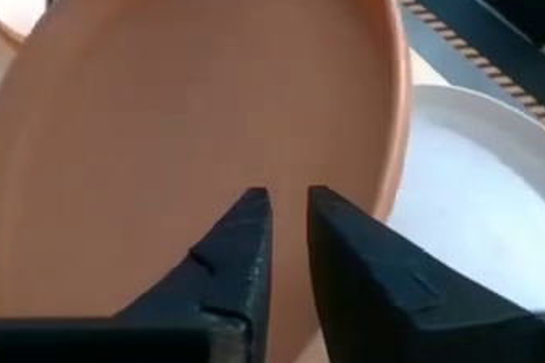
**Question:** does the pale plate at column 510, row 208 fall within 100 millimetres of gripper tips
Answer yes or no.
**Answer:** no

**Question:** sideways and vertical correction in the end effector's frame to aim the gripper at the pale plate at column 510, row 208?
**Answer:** 137 millimetres to the right / 96 millimetres down

